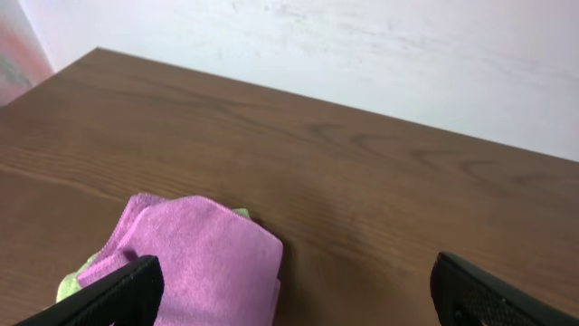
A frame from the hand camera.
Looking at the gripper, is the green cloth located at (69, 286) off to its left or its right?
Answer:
left
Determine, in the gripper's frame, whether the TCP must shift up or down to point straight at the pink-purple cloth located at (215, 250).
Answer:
down
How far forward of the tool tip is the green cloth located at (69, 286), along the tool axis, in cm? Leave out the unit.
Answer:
12.6
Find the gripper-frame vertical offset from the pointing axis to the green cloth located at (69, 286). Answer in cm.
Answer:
15.6 down
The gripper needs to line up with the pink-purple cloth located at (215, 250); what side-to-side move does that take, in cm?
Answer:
6.7 left
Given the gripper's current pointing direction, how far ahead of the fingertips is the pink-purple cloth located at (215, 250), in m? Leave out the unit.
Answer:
0.129
